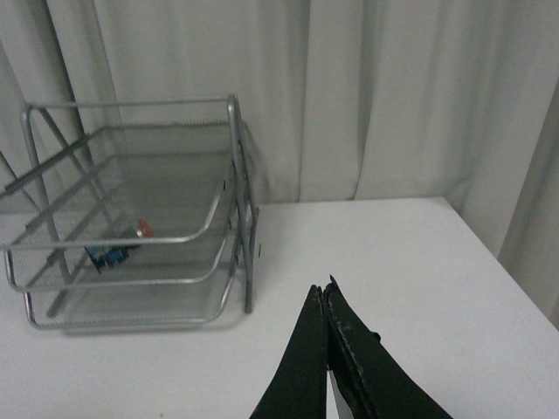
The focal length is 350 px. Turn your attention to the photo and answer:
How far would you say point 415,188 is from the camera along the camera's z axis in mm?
708

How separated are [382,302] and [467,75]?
15.90 inches

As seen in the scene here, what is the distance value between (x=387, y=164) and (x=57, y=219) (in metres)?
0.569

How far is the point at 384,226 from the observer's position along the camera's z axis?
646 millimetres

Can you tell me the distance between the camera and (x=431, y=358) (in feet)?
1.355

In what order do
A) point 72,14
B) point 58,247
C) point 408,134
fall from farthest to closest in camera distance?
point 408,134
point 72,14
point 58,247

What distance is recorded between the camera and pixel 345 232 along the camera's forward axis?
0.634 metres

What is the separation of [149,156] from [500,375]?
2.090 ft

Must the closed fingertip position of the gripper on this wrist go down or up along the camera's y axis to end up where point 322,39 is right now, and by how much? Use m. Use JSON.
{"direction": "up", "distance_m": 0.297}

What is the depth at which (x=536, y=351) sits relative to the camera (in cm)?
41.4

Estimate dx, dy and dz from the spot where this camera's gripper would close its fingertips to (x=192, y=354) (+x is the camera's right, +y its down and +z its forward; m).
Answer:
(-0.116, 0.152, 0.328)

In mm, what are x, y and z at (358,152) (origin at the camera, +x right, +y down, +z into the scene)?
(149, -117, 660)

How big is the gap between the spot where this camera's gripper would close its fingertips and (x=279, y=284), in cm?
43.7

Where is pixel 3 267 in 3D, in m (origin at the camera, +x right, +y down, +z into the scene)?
(-0.463, 0.090, 0.577)

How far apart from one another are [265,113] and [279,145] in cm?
6.7

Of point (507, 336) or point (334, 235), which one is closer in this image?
point (507, 336)

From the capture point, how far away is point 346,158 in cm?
66.6

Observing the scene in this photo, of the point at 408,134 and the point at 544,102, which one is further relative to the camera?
the point at 408,134

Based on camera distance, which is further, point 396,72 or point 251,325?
point 396,72

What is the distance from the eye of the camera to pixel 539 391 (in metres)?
0.373

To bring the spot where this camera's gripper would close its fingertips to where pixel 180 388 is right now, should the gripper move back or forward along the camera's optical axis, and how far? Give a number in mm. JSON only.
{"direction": "forward", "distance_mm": 290}

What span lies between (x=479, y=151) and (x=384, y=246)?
0.877 feet

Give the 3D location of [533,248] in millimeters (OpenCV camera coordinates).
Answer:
(511, 70, 694)

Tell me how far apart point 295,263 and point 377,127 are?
11.19 inches

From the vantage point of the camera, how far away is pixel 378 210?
2.267 feet

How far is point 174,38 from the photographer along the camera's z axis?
54.6 centimetres

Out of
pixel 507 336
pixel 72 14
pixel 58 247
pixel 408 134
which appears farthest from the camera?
pixel 408 134
